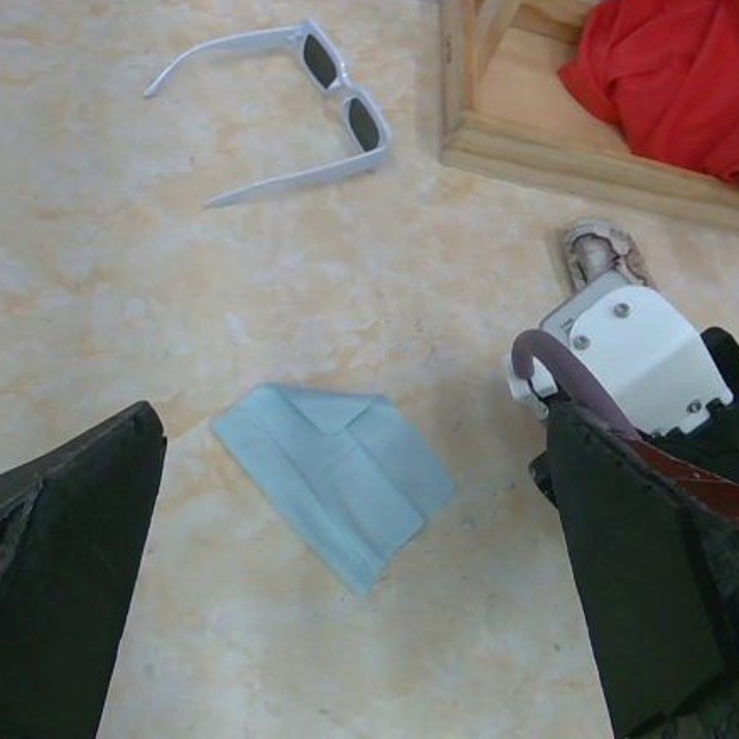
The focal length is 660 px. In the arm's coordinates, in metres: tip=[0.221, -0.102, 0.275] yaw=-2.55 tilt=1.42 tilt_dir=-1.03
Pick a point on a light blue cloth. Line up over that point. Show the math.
Light blue cloth: pixel (338, 461)
Where the gripper would land: (230, 606)
Error right in the image ≈ 0.059 m
Error up in the image ≈ 0.089 m
Image right, in the arm's axes = (cos(yaw), sin(yaw)) = (cos(-2.55), sin(-2.55)) = (-0.830, -0.558)
Image up, in the arm's axes = (-sin(yaw), cos(yaw)) = (0.558, -0.830)
Move = error right · image right + error up · image up = 0.059 · (-0.830, -0.558) + 0.089 · (0.558, -0.830) = (0.001, -0.107) m
Goal = tip + move = (0.221, -0.102) + (0.001, -0.107) = (0.222, -0.209) m
Length of the move = √(0.001² + (-0.107)²) = 0.107 m
Already lined up (within 0.02 m)? 0.107 ≥ 0.02, so no
